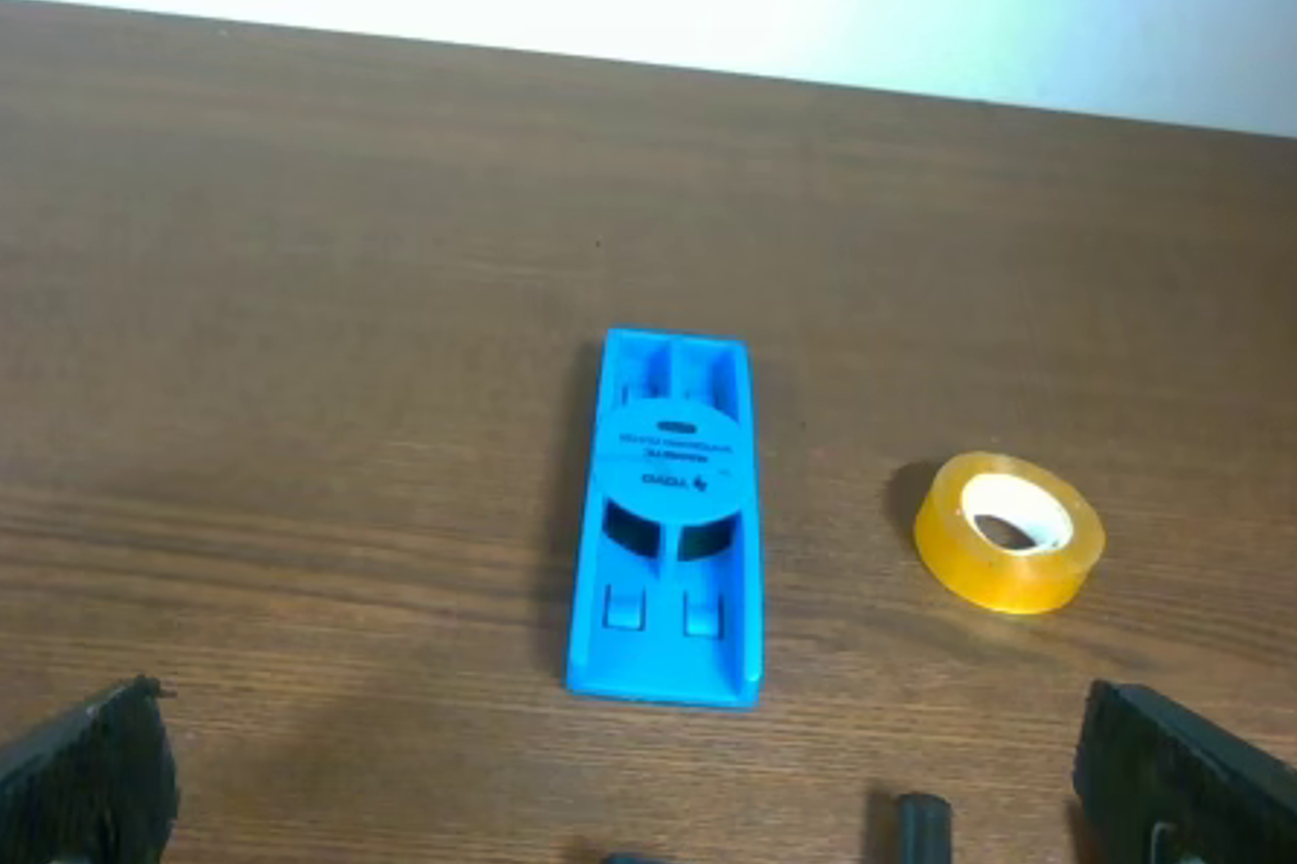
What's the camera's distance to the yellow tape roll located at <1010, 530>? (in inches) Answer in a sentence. The camera is separated from the yellow tape roll located at <1010, 530> by 12.6 inches.
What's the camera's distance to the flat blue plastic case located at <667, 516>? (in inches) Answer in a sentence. The camera is separated from the flat blue plastic case located at <667, 516> by 10.9 inches.
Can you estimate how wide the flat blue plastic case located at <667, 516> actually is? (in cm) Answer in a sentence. The real-world width of the flat blue plastic case located at <667, 516> is close to 5.3 centimeters.
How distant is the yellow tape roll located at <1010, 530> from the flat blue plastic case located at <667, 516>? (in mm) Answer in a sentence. In the real scene, the flat blue plastic case located at <667, 516> and the yellow tape roll located at <1010, 530> are separated by 127 millimeters, point to point.
